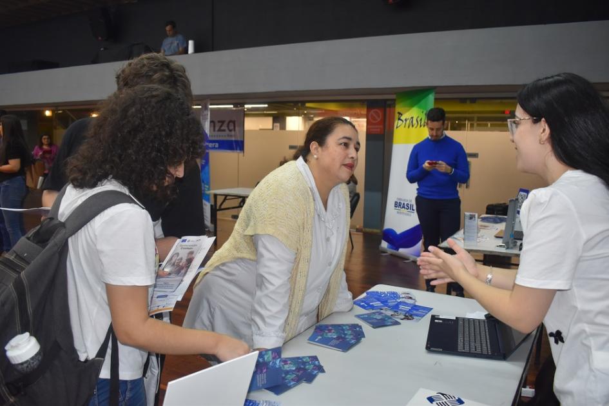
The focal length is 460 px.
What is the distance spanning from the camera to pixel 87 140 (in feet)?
3.76

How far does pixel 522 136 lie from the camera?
1.25 meters

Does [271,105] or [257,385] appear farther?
[271,105]

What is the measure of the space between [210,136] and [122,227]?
7787 millimetres

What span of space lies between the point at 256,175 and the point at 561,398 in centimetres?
813

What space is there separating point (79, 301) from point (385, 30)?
21.8ft

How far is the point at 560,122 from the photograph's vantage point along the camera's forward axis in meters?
1.15

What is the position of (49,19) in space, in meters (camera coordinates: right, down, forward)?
(-6.13, -4.40, 11.05)

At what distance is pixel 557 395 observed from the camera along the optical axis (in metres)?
1.22

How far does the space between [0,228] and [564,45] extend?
20.2 ft

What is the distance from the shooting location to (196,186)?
1.80 metres

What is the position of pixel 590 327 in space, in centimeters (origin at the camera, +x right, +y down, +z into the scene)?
(69, 30, 111)

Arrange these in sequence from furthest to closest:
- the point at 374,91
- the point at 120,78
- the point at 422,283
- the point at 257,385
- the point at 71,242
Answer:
the point at 374,91 → the point at 422,283 → the point at 120,78 → the point at 257,385 → the point at 71,242

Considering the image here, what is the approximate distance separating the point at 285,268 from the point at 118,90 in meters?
0.79

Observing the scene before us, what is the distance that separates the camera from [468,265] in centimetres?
154

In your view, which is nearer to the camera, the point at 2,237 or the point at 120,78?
the point at 120,78

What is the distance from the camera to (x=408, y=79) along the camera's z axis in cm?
557

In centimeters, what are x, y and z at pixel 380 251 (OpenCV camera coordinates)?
(108, 69, 654)

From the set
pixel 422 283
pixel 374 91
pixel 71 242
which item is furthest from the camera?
pixel 374 91

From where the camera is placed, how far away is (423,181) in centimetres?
449

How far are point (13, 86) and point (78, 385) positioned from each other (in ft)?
34.6

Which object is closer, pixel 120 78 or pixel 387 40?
pixel 120 78

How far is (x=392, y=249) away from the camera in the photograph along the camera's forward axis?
6309mm
